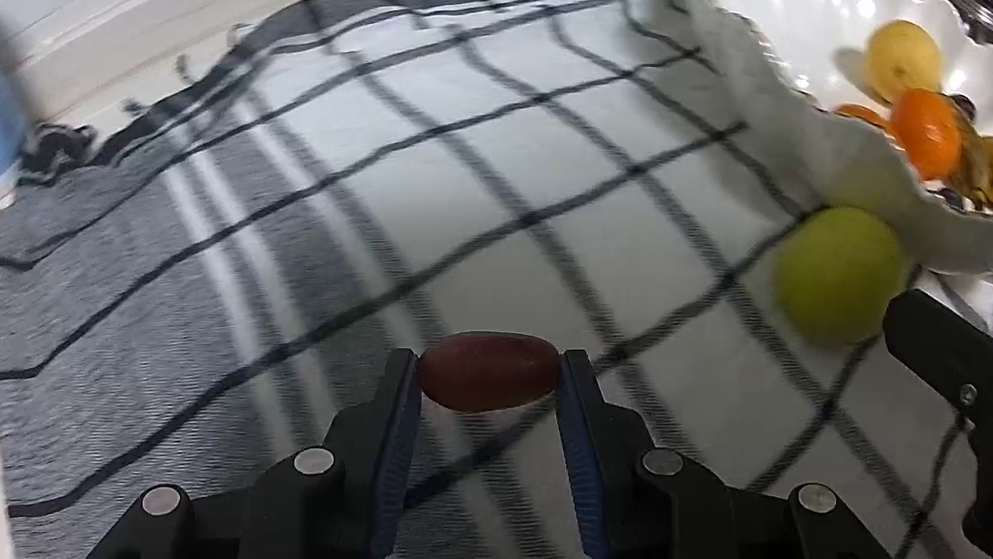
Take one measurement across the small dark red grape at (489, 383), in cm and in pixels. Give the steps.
Physical size ≈ 1.8 cm
Edge pixels: (489, 332), (489, 411)
Size in pixels = 411 - 332 = 79 px
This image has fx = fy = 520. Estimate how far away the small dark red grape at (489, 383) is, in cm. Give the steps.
Distance = focal length · physical size / size in pixels = 520 · 1.8 / 79 = 11.8 cm
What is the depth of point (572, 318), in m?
0.170
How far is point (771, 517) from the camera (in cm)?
6.3
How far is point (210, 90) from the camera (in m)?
0.234
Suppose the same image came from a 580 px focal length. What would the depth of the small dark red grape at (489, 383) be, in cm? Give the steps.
Distance = focal length · physical size / size in pixels = 580 · 1.8 / 79 = 13.2 cm
